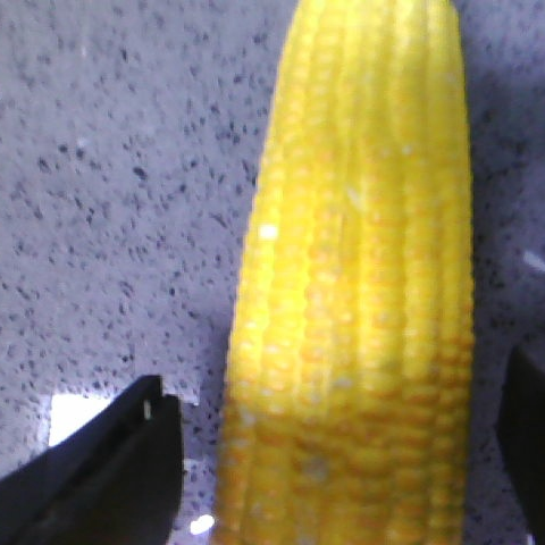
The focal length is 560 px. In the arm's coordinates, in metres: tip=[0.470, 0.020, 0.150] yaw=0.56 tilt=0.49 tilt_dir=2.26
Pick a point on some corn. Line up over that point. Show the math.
Corn: at (343, 453)
Going straight down, the gripper lands at: (339, 412)
Gap right in the picture ≈ 0.002 m
Gap up in the picture ≈ -0.005 m
Picture right, in the arm's axes = (cos(yaw), sin(yaw)) = (cos(0.56), sin(0.56)) = (0.847, 0.531)
Picture up, in the arm's axes = (-sin(yaw), cos(yaw)) = (-0.531, 0.847)
Move = gap right × picture right + gap up × picture up = 0.002 × (0.847, 0.531) + (-0.005) × (-0.531, 0.847) = (0.004, -0.003) m
New position = tip + move = (0.470, 0.020) + (0.004, -0.003) = (0.474, 0.017) m
Length of the move = √(0.004² + (-0.003)²) = 0.005 m
Lined up to begin with (within 0.02 m)? 0.005 < 0.02, so yes
